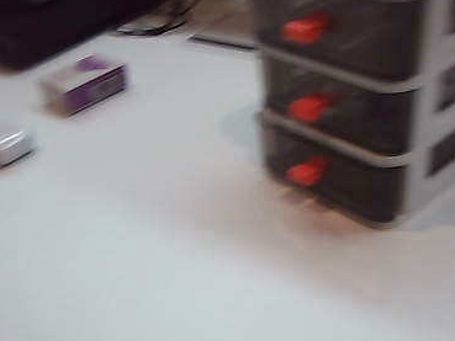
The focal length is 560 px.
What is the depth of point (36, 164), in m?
0.51
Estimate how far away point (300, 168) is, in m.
0.39
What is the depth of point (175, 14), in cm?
76.2
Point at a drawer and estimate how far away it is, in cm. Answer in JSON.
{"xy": [377, 120], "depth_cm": 33.8}
